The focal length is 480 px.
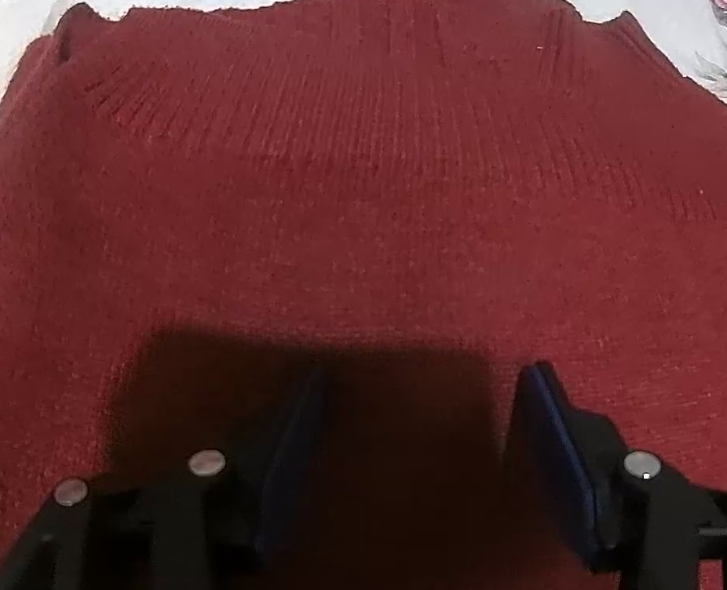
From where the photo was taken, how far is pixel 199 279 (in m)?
0.128

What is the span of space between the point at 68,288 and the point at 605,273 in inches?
6.77

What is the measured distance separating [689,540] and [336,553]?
0.260ft

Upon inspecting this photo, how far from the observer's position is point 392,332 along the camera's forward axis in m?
0.133

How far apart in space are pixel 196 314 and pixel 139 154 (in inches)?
2.22

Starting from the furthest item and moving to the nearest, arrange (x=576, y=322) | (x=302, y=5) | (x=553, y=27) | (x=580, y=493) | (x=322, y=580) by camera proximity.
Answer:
(x=553, y=27) → (x=302, y=5) → (x=576, y=322) → (x=322, y=580) → (x=580, y=493)

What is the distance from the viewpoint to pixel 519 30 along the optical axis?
20.8 centimetres

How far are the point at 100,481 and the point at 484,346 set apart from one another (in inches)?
4.39

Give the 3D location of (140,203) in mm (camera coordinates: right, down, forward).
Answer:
(-67, -26, 131)

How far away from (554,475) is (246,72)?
15.8 centimetres

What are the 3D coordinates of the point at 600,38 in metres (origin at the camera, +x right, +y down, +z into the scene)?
(0.134, -0.149, 0.226)

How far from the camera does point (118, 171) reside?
0.132 m

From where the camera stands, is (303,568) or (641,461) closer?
(641,461)

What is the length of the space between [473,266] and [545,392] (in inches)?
2.20

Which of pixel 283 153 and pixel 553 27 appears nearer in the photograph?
pixel 283 153

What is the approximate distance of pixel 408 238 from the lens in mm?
147

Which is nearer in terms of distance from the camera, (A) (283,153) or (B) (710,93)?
(A) (283,153)

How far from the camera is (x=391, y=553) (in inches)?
4.21

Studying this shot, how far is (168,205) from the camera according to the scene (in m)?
0.133

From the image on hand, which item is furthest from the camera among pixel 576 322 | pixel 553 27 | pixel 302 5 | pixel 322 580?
pixel 553 27

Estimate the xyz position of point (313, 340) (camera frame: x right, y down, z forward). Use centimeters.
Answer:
(-1.3, 1.2, 12.8)

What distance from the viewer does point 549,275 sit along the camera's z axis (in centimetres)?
15.1

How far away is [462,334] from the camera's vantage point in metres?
0.137
